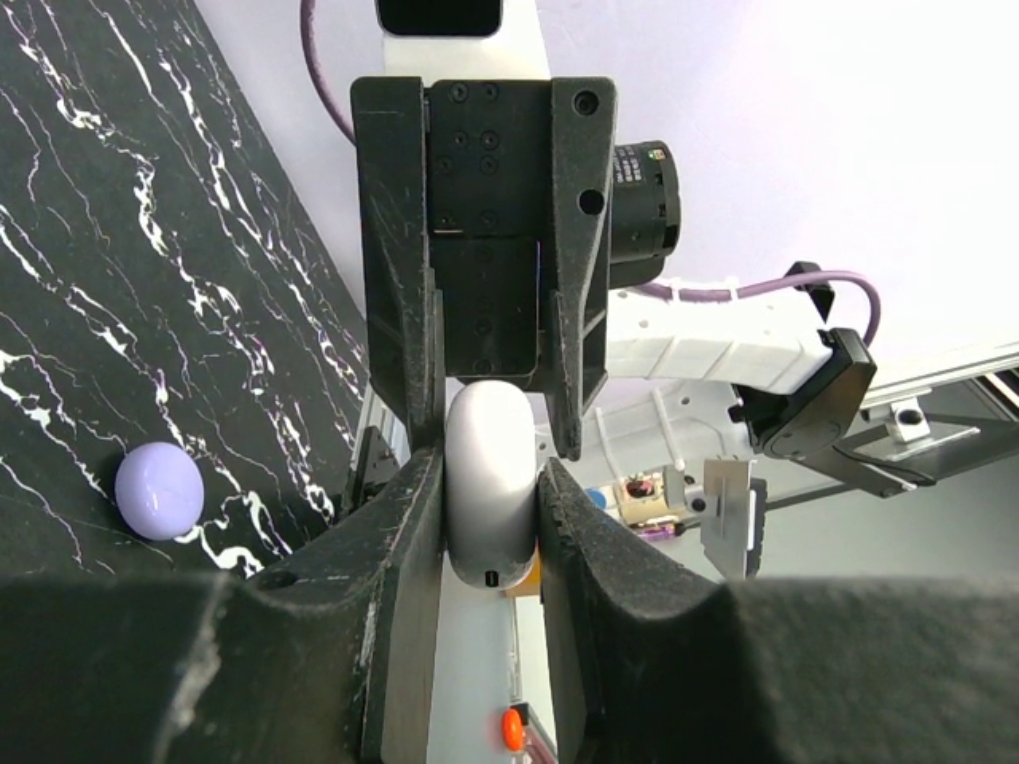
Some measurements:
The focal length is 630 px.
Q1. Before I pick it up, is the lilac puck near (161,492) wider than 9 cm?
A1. Nope.

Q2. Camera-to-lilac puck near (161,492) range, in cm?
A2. About 30 cm.

